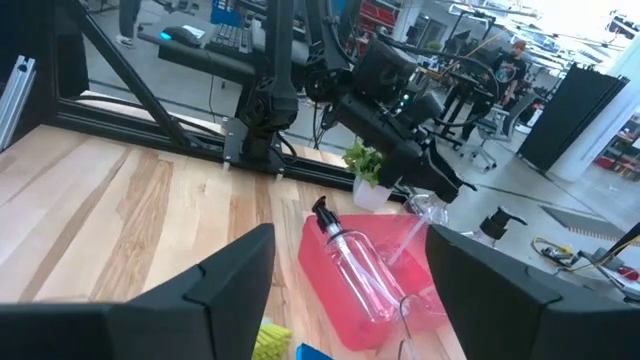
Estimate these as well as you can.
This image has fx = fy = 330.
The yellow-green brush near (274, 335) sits 11.1 inches from the gripper's fingertips.
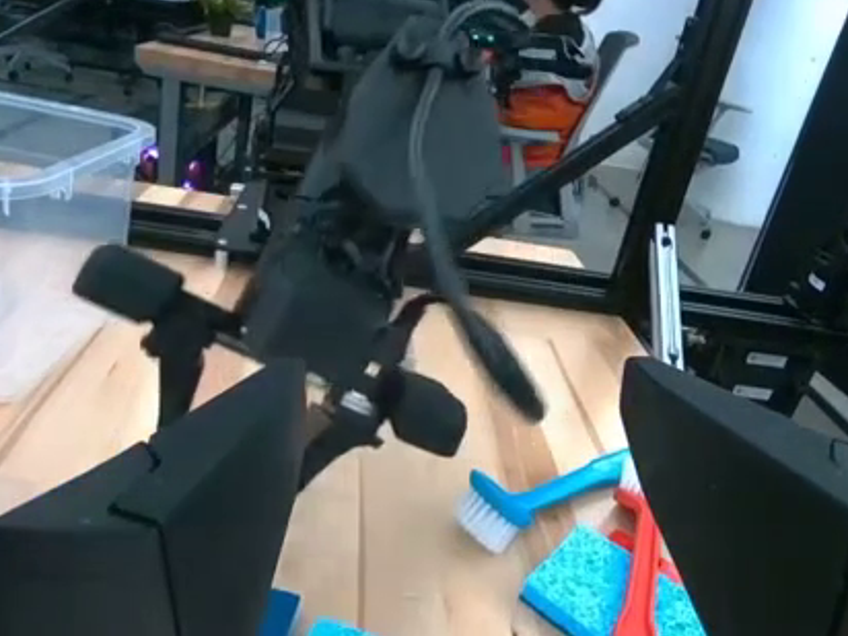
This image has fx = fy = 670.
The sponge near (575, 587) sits 11.1 inches from the gripper's fingertips.
